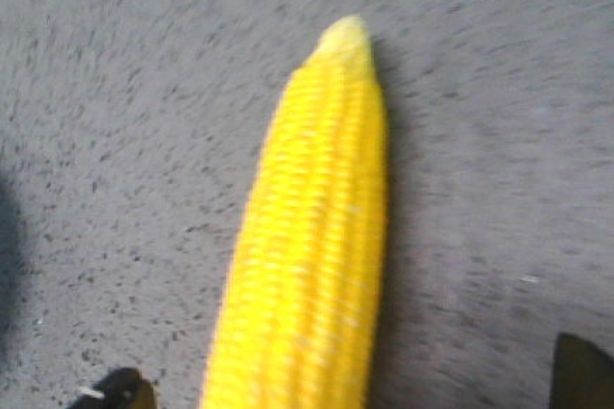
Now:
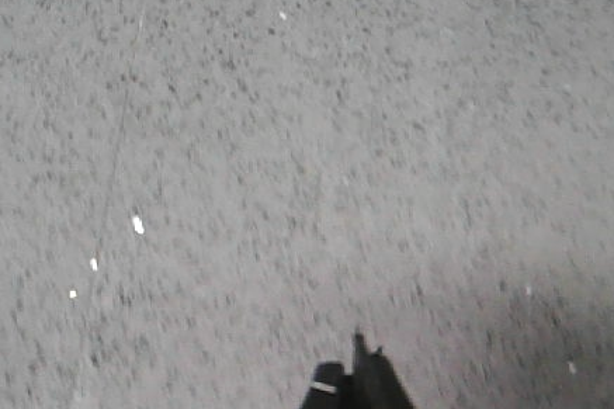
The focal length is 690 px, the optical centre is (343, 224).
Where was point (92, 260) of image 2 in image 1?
hidden
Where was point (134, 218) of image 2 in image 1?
hidden
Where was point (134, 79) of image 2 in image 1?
hidden
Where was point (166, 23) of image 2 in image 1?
hidden
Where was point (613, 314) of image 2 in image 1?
out of view
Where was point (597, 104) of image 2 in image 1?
out of view
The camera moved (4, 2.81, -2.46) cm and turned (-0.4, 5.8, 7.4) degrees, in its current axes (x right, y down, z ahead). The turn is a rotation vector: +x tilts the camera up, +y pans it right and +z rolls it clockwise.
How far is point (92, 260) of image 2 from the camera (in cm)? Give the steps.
Match in image 1: hidden, so can't triangulate
Depth by eye ≈ 26.9 cm
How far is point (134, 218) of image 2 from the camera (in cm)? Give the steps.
Match in image 1: hidden, so can't triangulate
Depth by eye ≈ 27.5 cm
